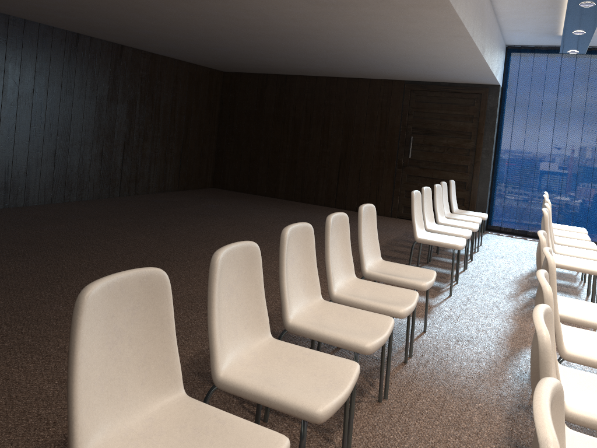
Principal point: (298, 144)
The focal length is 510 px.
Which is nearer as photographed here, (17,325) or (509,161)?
(17,325)

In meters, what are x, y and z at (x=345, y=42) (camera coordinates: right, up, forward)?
(0.55, 1.20, 5.97)

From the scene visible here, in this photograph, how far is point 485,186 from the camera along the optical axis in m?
8.48

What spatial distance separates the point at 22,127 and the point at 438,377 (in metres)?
6.02

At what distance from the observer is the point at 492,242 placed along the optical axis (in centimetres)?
764

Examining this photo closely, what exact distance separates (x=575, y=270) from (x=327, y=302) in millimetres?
2699

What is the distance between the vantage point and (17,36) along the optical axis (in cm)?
655

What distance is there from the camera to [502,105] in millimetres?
8574

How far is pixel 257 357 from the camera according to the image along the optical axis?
6.73 ft

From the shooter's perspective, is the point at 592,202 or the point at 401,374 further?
the point at 592,202

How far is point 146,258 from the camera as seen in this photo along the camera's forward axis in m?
4.96

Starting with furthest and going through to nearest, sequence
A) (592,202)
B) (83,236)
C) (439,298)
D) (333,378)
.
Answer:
(592,202) > (83,236) > (439,298) > (333,378)

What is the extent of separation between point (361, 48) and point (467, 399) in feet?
14.2

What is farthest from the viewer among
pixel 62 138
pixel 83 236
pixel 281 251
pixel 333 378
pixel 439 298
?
pixel 62 138

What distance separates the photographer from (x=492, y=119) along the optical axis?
8457 millimetres

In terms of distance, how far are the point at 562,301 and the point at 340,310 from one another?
158cm

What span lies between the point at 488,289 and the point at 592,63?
4865 millimetres

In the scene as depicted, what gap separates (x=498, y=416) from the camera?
266 cm

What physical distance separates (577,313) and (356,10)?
2808mm

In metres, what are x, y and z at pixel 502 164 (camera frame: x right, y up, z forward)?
(3.42, -0.32, 8.58)

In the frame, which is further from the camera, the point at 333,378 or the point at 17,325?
the point at 17,325

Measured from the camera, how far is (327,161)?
381 inches

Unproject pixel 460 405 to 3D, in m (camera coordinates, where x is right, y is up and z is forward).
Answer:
(0.87, -1.39, 2.74)
